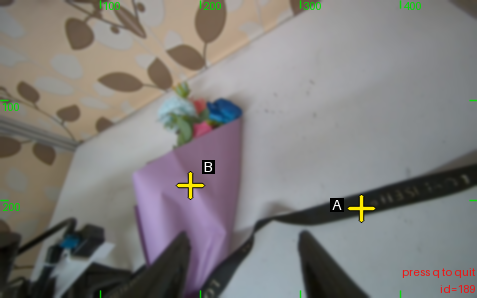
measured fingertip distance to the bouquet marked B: 16 centimetres
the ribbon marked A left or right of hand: right
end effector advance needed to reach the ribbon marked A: 9 centimetres
